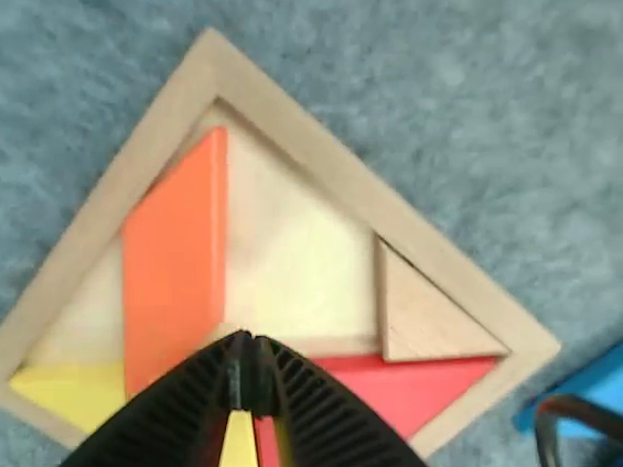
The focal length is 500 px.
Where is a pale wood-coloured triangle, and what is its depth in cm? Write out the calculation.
Location: (422, 317)
Edge pixels: (385, 361), (444, 293)
Span in pixels = sqrt((444 - 385)^2 + (361 - 293)^2) = 90 px
Real span ≈ 2.4 cm
Distance = focal length * real span / span in pixels = 500 * 2.4 / 90 = 13.3 cm
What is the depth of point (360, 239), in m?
0.13
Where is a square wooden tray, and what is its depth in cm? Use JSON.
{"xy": [361, 198], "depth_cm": 12.2}
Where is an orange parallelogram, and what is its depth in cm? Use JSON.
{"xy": [176, 263], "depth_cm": 12.9}
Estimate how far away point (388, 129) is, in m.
0.12
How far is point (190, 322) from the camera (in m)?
0.13
